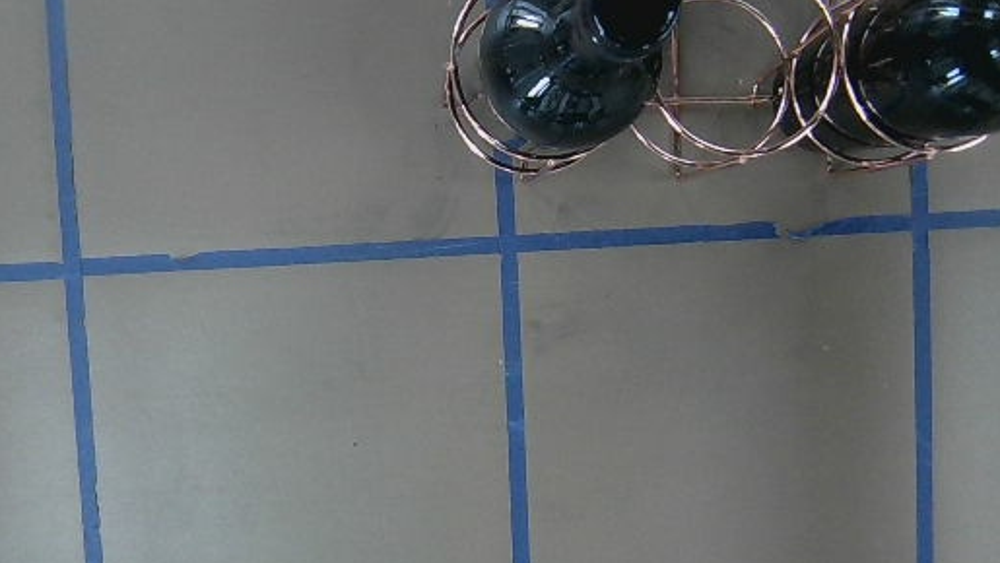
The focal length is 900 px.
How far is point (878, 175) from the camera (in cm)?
51.8
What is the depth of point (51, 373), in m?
0.511
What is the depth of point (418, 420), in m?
0.518
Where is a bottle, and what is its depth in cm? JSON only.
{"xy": [573, 35], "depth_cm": 28.7}
